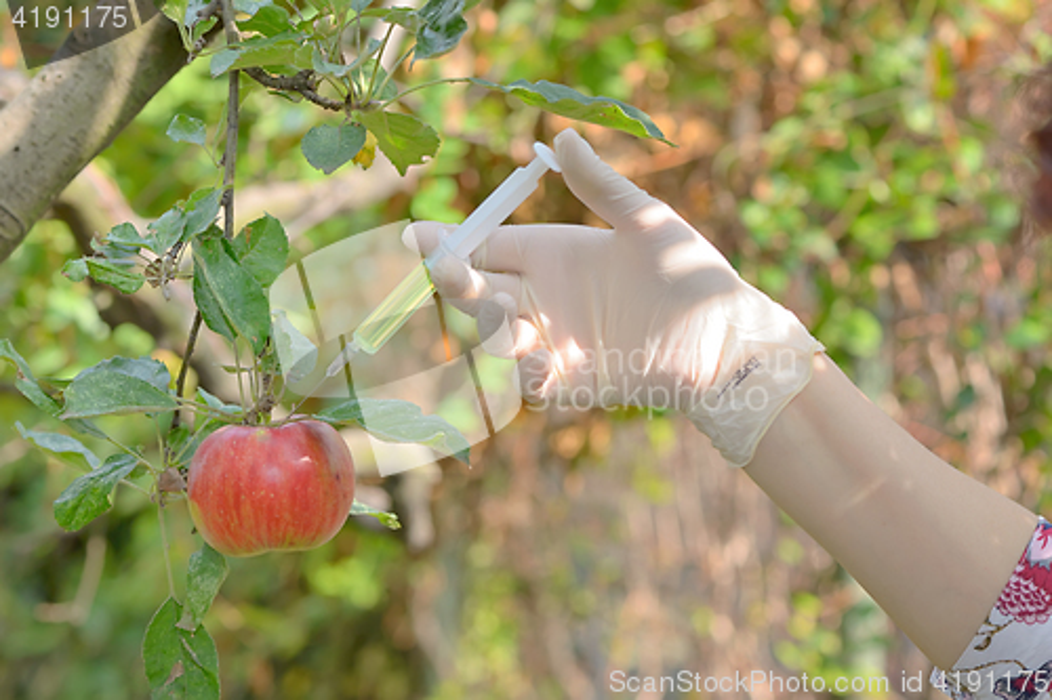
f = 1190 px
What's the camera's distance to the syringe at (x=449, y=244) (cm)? 55.7 cm
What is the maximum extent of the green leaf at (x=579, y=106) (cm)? 8.2 cm
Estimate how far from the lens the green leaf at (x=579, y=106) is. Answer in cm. 45.0 cm
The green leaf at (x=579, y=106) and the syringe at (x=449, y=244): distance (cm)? 12.8 cm
